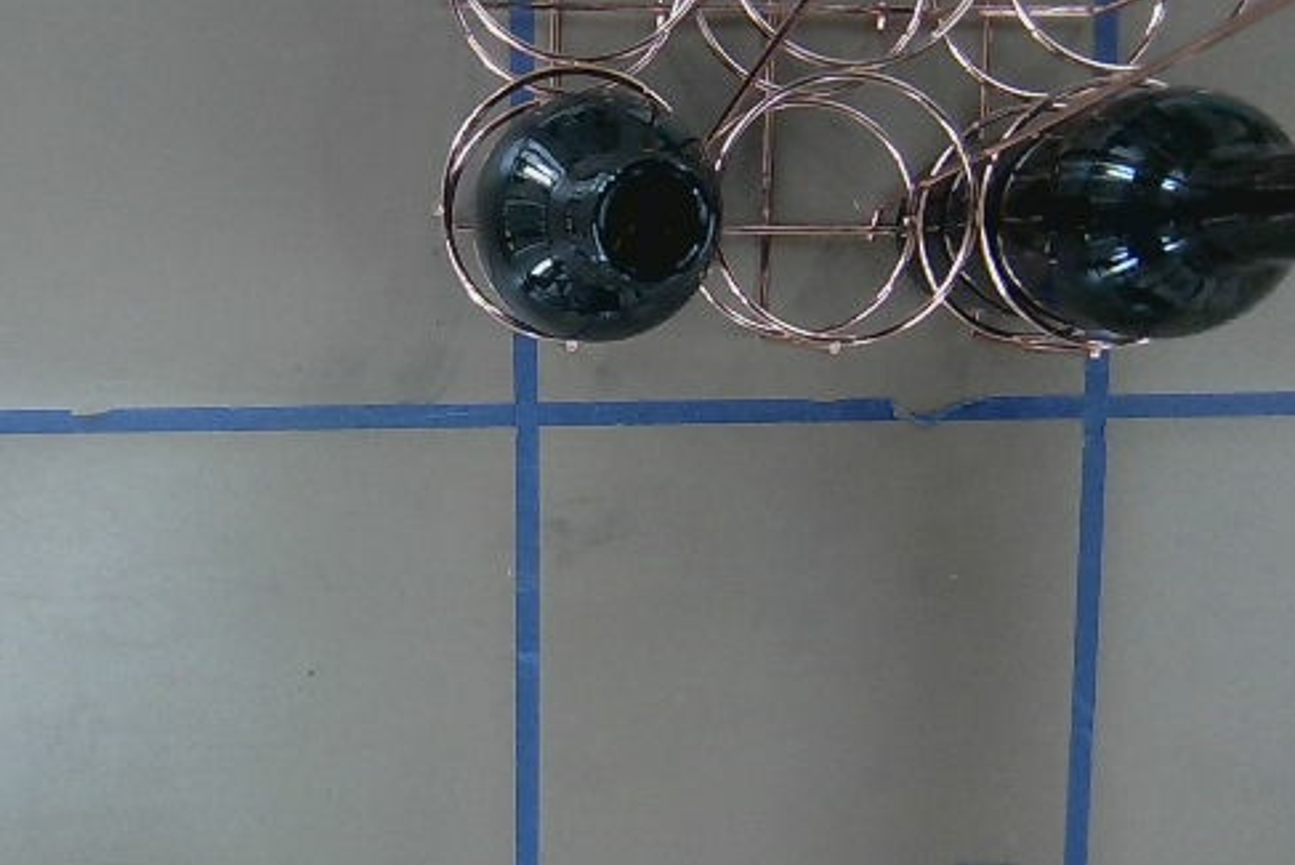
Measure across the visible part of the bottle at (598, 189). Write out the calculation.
Real size ≈ 6.8 cm
Edge pixels: (598, 91), (598, 339)
Size in the image = 339 - 91 = 248 px
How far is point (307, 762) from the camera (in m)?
0.523
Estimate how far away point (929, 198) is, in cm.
45.5
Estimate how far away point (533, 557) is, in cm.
51.4
